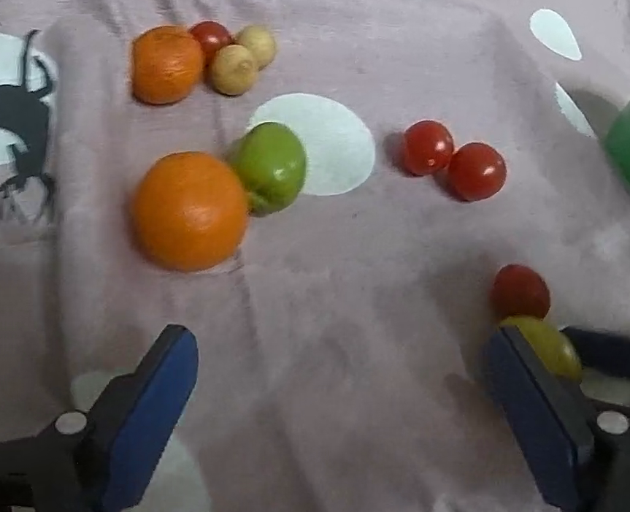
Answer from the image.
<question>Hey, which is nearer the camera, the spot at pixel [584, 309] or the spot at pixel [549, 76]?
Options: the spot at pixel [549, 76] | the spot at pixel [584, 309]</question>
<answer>the spot at pixel [584, 309]</answer>
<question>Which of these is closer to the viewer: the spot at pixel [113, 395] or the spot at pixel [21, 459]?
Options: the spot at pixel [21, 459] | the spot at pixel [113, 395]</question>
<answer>the spot at pixel [21, 459]</answer>
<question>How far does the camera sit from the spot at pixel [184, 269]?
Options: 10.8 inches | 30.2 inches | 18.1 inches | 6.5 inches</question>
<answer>6.5 inches</answer>
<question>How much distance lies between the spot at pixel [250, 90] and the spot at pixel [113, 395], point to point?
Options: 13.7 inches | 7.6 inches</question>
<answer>7.6 inches</answer>
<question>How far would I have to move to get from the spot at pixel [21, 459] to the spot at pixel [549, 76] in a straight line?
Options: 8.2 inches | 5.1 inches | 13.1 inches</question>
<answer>13.1 inches</answer>
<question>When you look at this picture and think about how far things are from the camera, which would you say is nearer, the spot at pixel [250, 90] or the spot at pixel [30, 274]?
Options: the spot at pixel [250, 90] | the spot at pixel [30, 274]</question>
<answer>the spot at pixel [30, 274]</answer>
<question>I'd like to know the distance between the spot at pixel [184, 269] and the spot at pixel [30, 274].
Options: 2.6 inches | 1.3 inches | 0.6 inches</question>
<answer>2.6 inches</answer>
